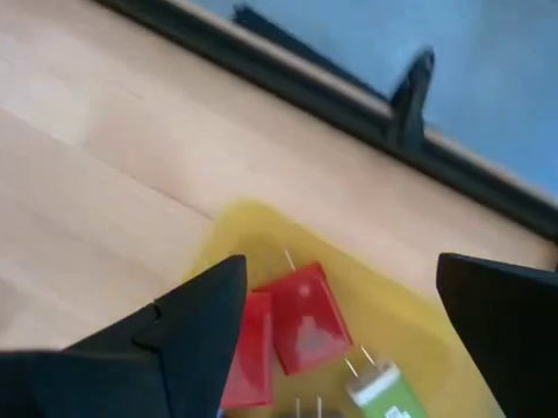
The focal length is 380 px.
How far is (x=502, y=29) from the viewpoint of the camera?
111.5cm

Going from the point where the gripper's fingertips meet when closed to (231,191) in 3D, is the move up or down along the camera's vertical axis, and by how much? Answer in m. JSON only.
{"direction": "up", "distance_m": 0.031}

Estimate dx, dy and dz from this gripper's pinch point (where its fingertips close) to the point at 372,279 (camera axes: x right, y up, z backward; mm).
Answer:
(45, -30, -148)

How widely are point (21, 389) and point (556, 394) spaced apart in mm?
77

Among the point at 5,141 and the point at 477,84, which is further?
the point at 477,84

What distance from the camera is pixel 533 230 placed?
0.865ft

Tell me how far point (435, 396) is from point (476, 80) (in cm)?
110.9

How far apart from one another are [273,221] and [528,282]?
0.198 meters

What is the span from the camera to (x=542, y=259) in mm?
261

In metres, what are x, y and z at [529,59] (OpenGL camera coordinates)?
(0.775, 0.463, -1.097)

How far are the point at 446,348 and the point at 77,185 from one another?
0.273 metres

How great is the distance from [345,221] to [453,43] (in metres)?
1.104

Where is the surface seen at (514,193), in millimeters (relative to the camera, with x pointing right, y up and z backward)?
(168, 11, -255)

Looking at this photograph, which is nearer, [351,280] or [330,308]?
[330,308]

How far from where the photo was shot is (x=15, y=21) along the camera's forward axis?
28.1cm

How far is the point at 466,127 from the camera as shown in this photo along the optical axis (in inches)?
42.13

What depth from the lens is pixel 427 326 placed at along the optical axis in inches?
9.89

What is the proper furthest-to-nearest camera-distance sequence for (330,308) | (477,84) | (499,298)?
(477,84) > (330,308) > (499,298)

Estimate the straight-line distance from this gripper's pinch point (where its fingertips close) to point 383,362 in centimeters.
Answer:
14.7

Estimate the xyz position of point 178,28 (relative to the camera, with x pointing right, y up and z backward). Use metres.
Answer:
(-0.070, 0.127, -0.271)

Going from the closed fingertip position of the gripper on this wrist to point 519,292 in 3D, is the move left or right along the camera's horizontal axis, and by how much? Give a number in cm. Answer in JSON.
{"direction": "right", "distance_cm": 2.7}

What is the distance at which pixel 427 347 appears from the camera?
9.80 inches

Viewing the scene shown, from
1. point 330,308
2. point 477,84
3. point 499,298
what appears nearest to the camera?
point 499,298

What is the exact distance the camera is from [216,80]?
0.911 feet

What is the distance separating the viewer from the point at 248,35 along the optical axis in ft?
0.895

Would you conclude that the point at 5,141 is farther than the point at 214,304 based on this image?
Yes

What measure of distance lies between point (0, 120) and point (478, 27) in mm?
1275
